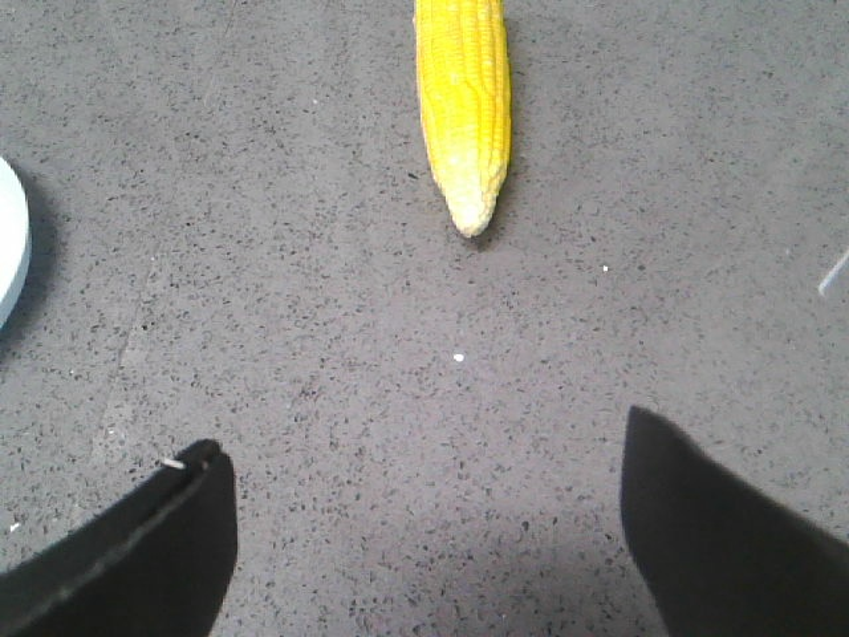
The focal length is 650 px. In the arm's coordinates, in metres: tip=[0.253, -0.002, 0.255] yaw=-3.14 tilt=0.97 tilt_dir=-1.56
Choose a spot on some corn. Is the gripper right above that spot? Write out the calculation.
Corn: pixel (460, 36)
Going straight down, the gripper lands at: (443, 624)
Offset right in the image ~ 0.016 m
Offset up in the image ~ 0.269 m
Image right, in the arm's axes = (cos(yaw), sin(yaw)) = (cos(-3.14), sin(-3.14)) = (-1.000, -0.002)
Image up, in the arm's axes = (-sin(yaw), cos(yaw)) = (0.002, -1.000)
Move = offset right * image right + offset up * image up = 0.016 * (-1.000, -0.002) + 0.269 * (0.002, -1.000) = (-0.015, -0.269) m
Goal = tip + move = (0.253, -0.002) + (-0.015, -0.269) = (0.238, -0.271) m
Distance to move = sqrt((-0.015)**2 + (-0.269)**2) = 0.269 m
Lined up (within 0.02 m)? 0.269 >= 0.02, so no
